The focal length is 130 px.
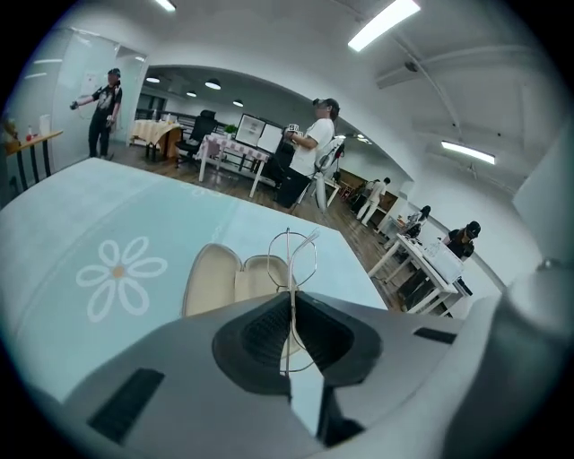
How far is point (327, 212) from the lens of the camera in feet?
11.30

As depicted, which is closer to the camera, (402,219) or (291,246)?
(291,246)

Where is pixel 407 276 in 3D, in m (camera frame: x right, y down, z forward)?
(2.799, 1.162, 2.501)

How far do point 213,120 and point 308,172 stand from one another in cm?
237.3

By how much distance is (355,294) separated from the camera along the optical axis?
315 mm

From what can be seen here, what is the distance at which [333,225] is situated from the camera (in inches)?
112.77

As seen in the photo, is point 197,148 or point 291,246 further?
point 197,148

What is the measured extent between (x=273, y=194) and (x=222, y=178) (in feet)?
3.40

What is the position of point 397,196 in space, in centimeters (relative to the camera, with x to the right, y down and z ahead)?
(386.4, -110.0, 401.7)

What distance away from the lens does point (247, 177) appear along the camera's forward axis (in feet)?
9.55

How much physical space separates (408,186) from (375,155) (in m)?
1.99

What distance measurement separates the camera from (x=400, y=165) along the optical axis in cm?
308.8

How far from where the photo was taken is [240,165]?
110.12 inches

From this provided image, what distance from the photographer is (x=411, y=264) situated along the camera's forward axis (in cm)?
328.9

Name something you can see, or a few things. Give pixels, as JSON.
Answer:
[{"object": "glasses", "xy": [291, 259]}]

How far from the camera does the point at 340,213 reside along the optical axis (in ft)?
12.74

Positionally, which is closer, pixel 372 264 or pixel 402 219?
pixel 372 264

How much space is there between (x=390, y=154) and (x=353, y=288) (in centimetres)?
424.9
